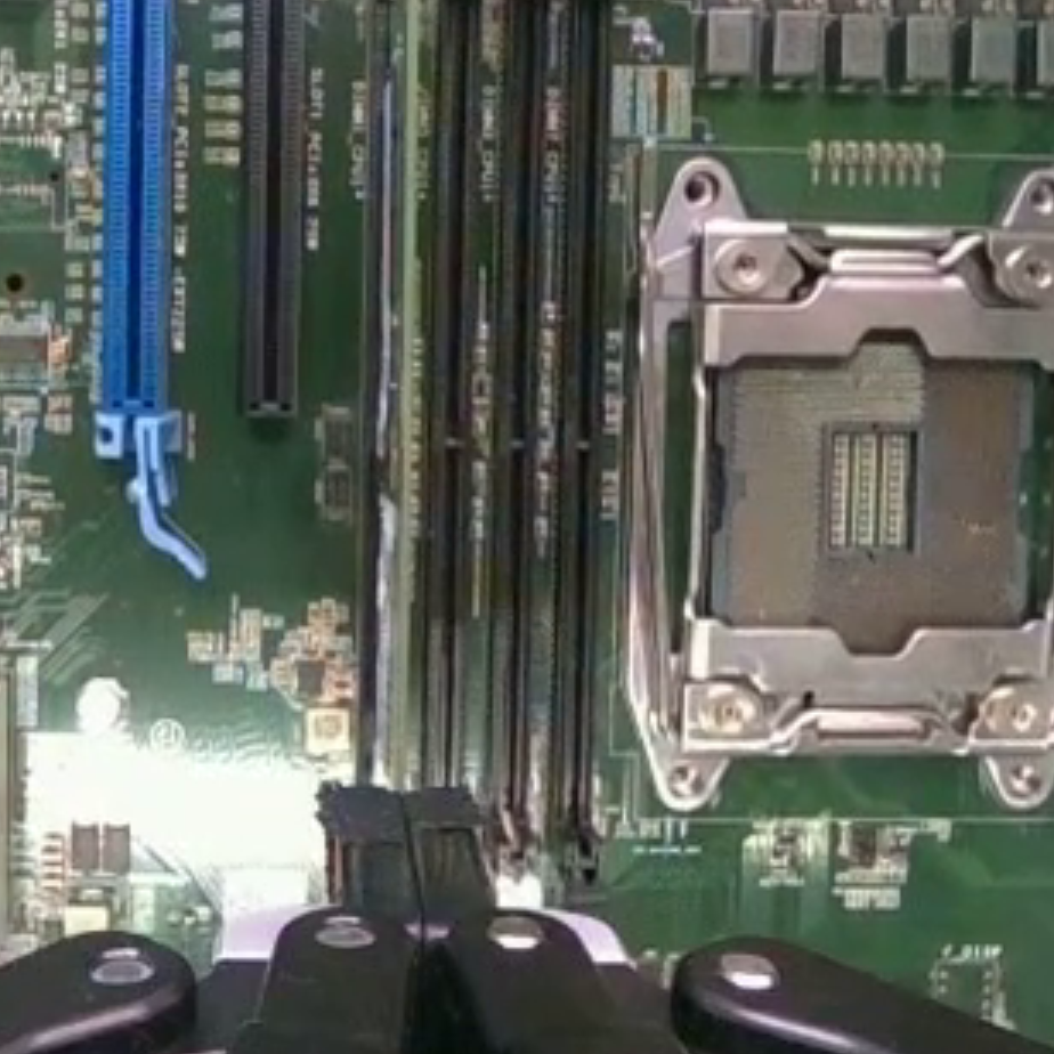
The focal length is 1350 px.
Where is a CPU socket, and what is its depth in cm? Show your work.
Location: (870, 525)
Opposite edges: (881, 227), (881, 751)
Apparent size = 751 - 227 = 524 px
Actual size ≈ 8.3 cm
Depth = focal length × actual size / apparent size = 1350 × 8.3 / 524 = 21.4 cm
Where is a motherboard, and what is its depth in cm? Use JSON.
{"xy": [580, 200], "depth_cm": 21.1}
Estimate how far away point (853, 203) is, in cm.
21.4
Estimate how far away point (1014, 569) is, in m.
0.216
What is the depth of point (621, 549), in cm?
21.4
